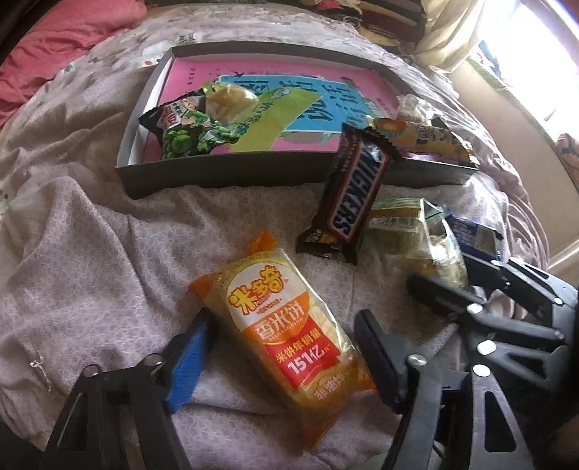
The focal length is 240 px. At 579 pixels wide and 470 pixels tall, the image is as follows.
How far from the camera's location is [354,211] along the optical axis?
0.411ft

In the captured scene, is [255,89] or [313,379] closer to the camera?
[313,379]

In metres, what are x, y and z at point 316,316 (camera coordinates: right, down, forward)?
(0.012, 0.035, 0.096)

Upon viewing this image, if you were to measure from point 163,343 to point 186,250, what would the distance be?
48 millimetres

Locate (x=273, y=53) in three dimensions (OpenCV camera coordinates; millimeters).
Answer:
(-19, -237, 239)

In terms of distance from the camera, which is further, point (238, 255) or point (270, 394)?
point (238, 255)

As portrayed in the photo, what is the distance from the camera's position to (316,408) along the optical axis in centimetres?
7.7

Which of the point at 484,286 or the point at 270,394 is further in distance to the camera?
the point at 484,286

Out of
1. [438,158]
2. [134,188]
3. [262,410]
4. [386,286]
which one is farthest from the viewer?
[438,158]

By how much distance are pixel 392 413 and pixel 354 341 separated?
5.2 centimetres

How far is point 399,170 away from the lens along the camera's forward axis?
0.507 ft

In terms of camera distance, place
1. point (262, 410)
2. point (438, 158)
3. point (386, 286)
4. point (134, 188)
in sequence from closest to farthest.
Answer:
point (262, 410)
point (134, 188)
point (386, 286)
point (438, 158)

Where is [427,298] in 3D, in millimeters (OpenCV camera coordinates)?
(83, 37, 121)

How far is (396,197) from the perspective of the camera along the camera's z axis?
168mm

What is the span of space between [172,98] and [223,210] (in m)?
0.147

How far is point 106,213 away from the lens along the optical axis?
9.8cm

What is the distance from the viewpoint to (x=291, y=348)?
0.086 metres

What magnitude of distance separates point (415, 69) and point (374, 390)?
761 mm

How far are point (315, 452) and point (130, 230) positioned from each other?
14.2 cm

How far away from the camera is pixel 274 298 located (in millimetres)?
96

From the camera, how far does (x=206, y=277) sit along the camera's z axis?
107 millimetres

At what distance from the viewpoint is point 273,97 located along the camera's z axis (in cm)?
15.4

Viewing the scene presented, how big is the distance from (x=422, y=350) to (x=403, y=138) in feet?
0.557
